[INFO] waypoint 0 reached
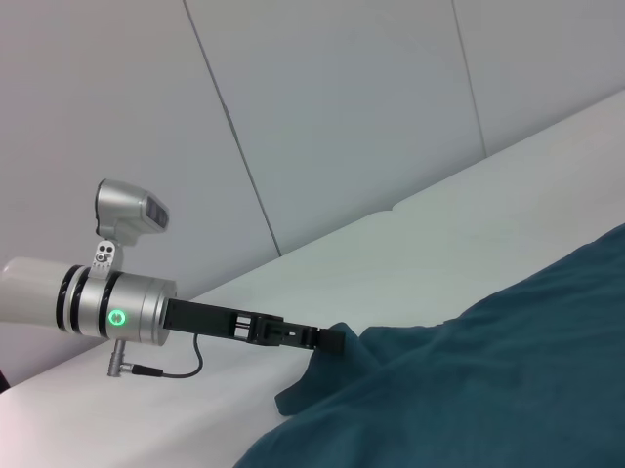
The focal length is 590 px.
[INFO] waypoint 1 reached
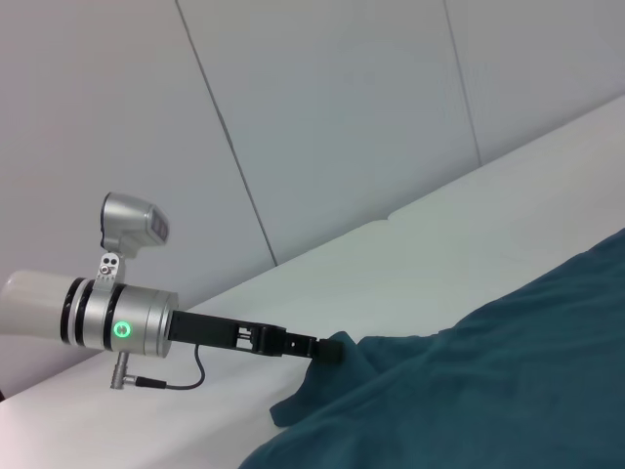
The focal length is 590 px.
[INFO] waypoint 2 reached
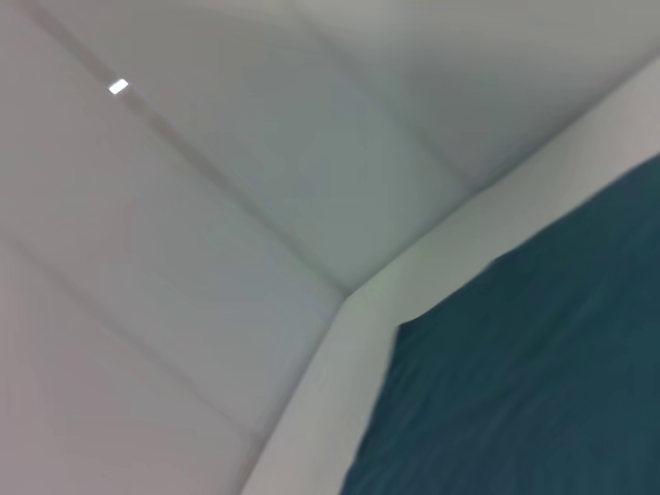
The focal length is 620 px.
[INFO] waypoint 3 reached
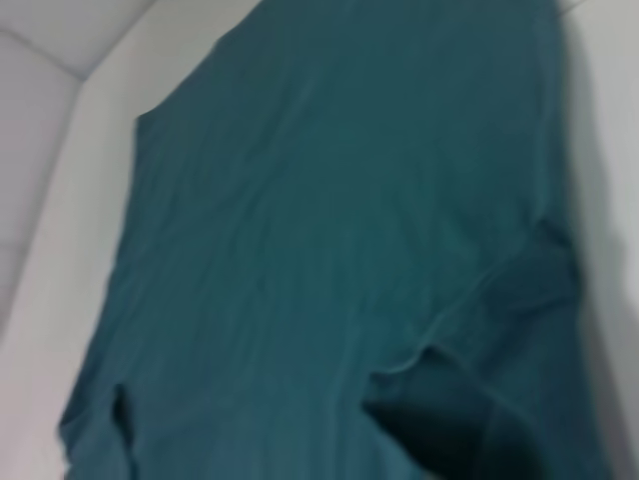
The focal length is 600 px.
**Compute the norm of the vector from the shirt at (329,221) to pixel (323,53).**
17 cm

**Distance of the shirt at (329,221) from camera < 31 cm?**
No

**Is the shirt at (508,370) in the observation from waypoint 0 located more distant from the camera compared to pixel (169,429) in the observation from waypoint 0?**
No

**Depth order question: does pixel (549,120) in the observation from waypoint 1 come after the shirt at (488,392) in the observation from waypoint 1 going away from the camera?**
Yes

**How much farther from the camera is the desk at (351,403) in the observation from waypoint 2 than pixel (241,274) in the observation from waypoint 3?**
38 cm

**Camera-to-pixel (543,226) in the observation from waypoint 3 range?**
27 cm

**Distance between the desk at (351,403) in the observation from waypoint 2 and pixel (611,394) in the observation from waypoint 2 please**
47 cm

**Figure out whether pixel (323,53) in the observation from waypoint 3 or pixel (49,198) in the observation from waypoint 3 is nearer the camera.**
Pixel (323,53) in the observation from waypoint 3

